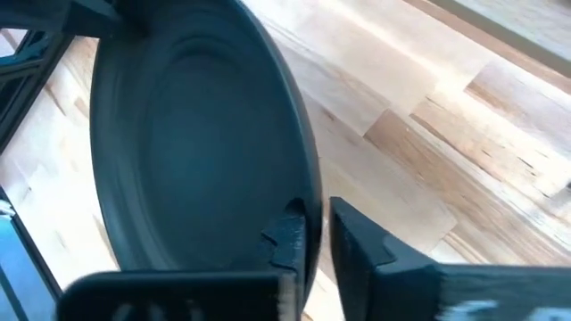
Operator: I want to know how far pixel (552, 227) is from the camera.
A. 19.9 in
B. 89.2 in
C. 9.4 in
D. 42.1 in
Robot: C. 9.4 in
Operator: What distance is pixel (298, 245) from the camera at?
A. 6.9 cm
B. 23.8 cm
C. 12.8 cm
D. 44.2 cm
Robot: A. 6.9 cm
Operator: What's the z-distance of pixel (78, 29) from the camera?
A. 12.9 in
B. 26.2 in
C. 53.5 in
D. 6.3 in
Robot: D. 6.3 in
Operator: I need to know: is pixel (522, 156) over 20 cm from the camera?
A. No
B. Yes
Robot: B. Yes
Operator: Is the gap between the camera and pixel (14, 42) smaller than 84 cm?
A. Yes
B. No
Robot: A. Yes
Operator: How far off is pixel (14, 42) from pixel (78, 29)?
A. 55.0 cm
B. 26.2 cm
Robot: A. 55.0 cm
